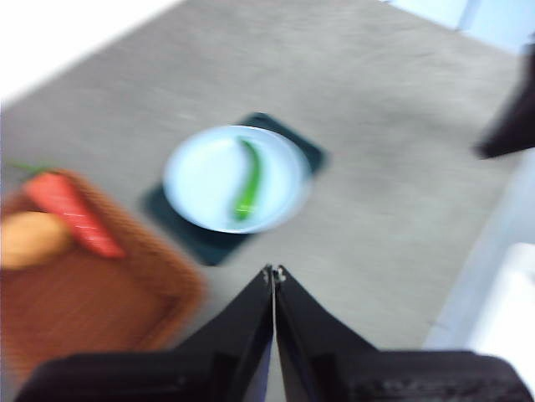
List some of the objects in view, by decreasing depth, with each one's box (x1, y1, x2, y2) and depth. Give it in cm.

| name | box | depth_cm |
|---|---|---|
| light blue plate | [163, 126, 310, 233] | 59.8 |
| green chili pepper | [234, 138, 262, 220] | 55.3 |
| dark green mat | [144, 113, 325, 265] | 52.9 |
| red chili pepper | [23, 173, 125, 257] | 49.2 |
| brown tray | [0, 171, 203, 381] | 47.5 |
| yellow potato | [1, 212, 72, 270] | 46.3 |

